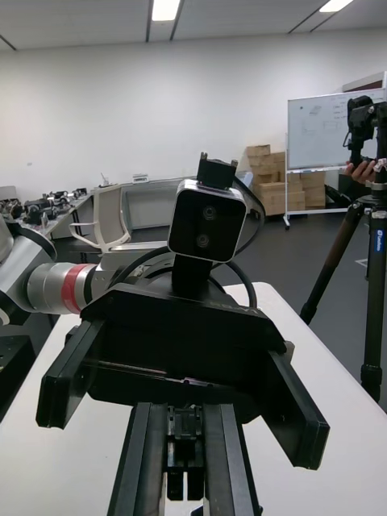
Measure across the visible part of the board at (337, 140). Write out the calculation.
Actual size ≈ 90.4 cm
Endpoints: (334, 94), (339, 166)
Apparent size = sqrt((339 - 334)^2 + (166 - 94)^2) = 72 px
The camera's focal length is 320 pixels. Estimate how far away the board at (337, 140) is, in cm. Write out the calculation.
Depth = focal length * actual size / apparent size = 320 * 90.4 / 72 = 401.8 cm
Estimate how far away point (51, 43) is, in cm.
426.5
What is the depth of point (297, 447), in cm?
12.3
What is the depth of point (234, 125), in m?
4.896
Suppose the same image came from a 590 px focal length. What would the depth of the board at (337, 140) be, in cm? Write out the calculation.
Depth = focal length * actual size / apparent size = 590 * 90.4 / 72 = 740.8 cm
